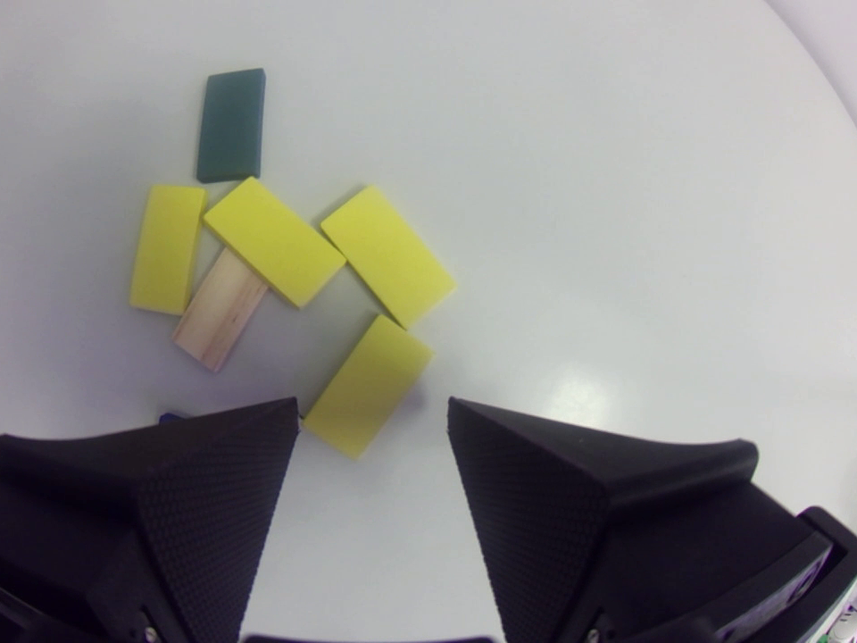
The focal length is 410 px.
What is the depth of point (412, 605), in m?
0.124
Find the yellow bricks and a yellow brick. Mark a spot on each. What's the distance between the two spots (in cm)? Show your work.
Yellow bricks: at (272, 242), depth ~ 11.8 cm
Yellow brick: at (376, 370), depth ~ 12.1 cm
Offset across the image ~ 4.9 cm
Depth offset = 12.1 - 11.8 = 0.3 cm
Distance = sqrt(offset across the image**2 + depth offset**2) = sqrt(4.9**2 + 0.3**2) = 4.9 cm
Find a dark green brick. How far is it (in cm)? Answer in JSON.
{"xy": [230, 125], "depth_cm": 12.1}
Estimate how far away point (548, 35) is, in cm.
13.5
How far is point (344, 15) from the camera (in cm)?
13.0
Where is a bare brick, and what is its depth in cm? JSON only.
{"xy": [219, 309], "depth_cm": 12.0}
